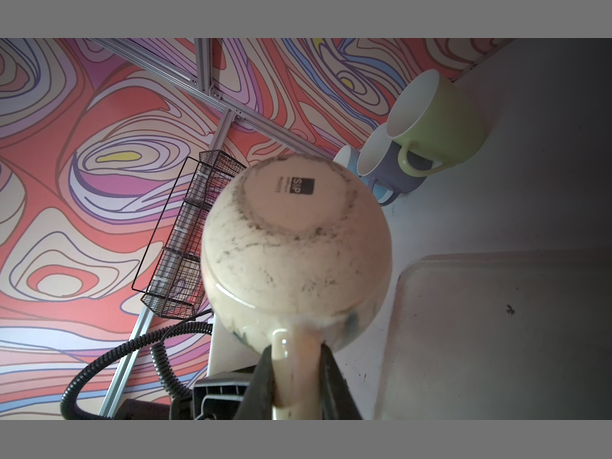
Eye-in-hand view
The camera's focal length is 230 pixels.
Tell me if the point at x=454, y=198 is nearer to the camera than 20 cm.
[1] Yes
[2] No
2
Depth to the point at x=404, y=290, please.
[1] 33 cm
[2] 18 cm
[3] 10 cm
1
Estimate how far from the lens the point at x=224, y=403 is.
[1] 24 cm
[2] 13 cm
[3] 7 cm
2
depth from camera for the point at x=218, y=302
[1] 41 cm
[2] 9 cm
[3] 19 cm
2
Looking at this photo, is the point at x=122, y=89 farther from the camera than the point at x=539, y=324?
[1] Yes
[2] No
1
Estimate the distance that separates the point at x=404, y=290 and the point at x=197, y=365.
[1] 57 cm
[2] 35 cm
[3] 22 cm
1
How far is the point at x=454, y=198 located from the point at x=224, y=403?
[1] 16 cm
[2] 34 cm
2
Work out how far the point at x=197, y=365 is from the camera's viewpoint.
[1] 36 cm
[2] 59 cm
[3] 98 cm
2
